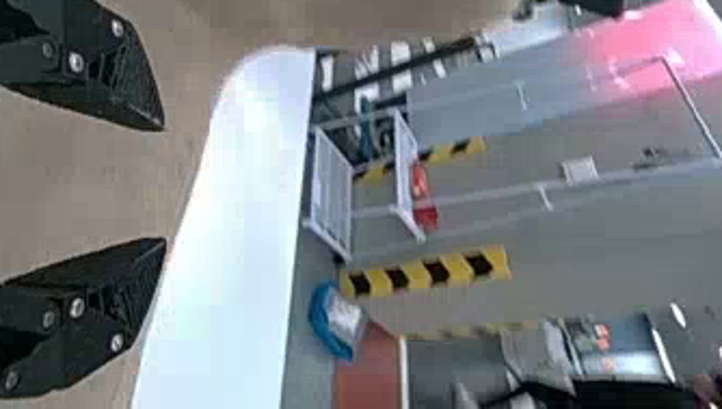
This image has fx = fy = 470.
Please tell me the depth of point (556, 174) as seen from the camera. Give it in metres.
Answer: 2.12 m
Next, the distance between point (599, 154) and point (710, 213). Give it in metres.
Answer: 0.45 m
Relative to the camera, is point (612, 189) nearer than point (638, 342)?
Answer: yes
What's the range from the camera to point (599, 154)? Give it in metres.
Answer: 2.07 m
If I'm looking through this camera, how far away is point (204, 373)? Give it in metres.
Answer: 0.32 m
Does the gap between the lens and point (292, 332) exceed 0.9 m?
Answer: yes
